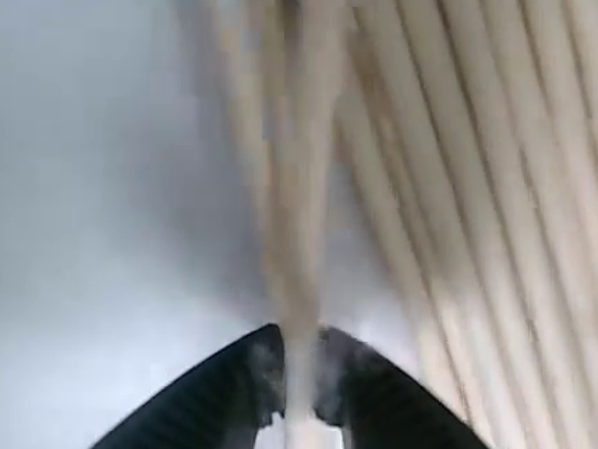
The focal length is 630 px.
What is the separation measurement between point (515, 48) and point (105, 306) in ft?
0.295

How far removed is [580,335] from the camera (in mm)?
130

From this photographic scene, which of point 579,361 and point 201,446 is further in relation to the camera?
point 579,361

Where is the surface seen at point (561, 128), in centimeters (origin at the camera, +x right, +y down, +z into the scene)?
(4.7, -1.7, 11.3)

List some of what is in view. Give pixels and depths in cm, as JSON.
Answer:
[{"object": "chopsticks", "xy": [530, 127], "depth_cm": 11.3}]

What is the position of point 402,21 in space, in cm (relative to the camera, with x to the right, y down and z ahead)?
(1.7, -3.4, 10.8)

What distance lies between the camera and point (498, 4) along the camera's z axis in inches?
4.20

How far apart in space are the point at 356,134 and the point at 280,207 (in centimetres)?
1.9

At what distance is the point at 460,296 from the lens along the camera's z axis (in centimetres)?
12.4

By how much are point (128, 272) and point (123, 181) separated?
1.8 centimetres

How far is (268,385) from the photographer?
0.385 ft

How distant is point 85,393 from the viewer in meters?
0.131

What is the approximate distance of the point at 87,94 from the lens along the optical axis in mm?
112

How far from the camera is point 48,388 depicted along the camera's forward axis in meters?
0.131

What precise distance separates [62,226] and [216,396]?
0.044 meters

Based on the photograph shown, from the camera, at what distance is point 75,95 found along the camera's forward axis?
0.369 feet
